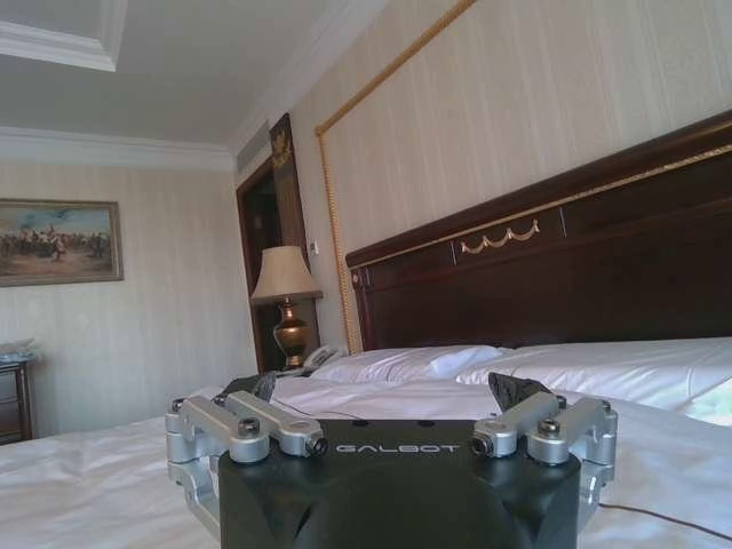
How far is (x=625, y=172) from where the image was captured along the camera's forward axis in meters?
1.219

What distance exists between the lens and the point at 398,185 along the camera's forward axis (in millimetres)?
2115

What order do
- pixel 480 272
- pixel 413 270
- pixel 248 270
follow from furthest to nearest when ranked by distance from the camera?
pixel 248 270 > pixel 413 270 > pixel 480 272

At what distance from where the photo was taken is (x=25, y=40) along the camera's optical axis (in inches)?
94.69

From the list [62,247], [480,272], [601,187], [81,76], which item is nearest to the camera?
[601,187]

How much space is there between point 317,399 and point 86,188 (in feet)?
10.509

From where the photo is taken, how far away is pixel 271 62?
9.318 ft

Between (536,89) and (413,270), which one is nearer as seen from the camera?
(536,89)

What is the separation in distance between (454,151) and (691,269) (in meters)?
0.962

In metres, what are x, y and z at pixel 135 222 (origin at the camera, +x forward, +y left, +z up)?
(3.517, 1.780, 0.436)

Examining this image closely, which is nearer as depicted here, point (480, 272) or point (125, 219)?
point (480, 272)

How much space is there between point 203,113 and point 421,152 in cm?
211.4

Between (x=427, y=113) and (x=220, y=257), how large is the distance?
97.95 inches

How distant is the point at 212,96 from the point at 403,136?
5.721 feet

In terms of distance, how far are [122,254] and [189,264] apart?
0.497 meters

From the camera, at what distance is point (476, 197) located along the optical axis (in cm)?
172.8

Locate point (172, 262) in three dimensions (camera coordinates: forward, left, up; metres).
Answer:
(3.623, 1.532, 0.122)

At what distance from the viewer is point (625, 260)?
1242 millimetres

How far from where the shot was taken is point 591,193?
1304 millimetres

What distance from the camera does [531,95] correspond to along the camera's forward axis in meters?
1.502

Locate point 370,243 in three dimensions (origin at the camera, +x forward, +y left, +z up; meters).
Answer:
(2.347, -0.048, 0.181)

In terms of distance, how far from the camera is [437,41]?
1.847m

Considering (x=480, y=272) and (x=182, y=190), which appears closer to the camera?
(x=480, y=272)
